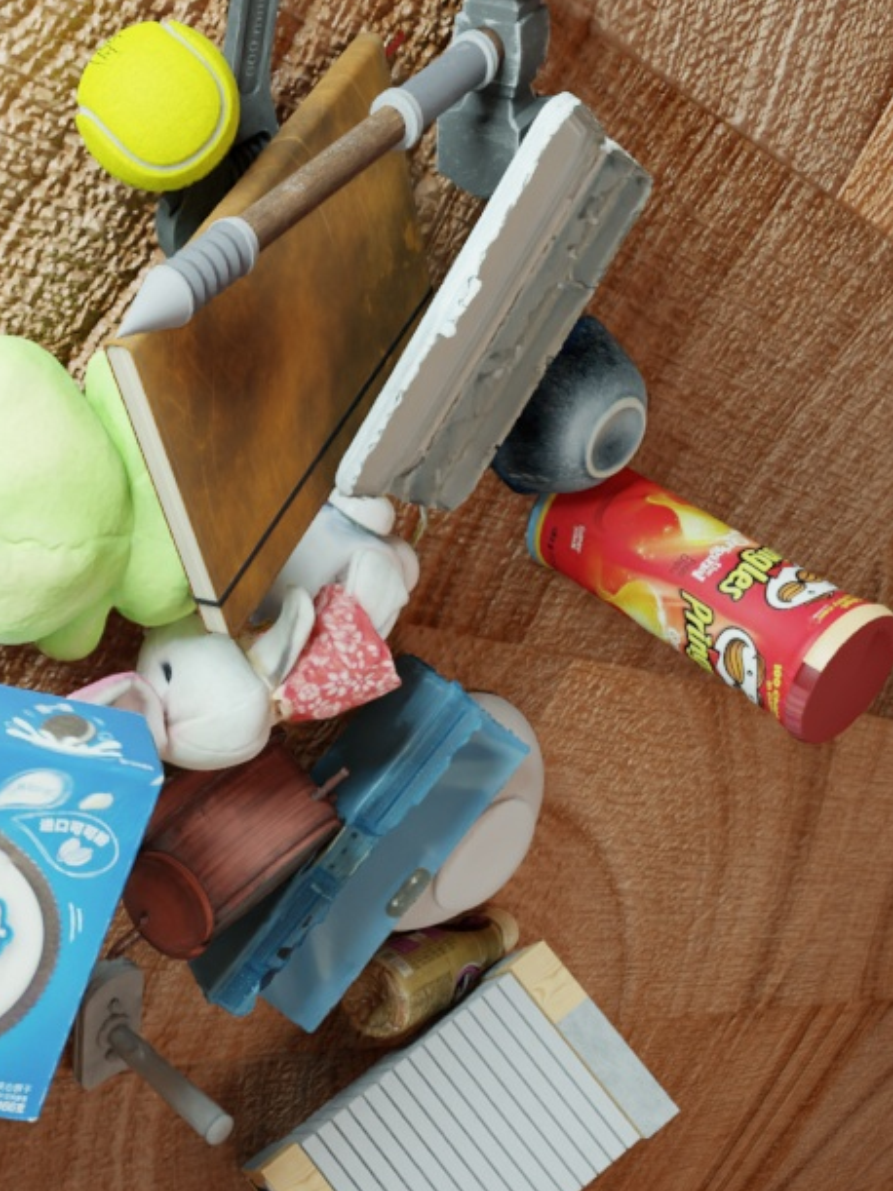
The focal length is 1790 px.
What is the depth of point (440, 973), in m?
1.228
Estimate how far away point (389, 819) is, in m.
1.017
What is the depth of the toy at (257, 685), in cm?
87.9
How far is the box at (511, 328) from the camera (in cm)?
87.5
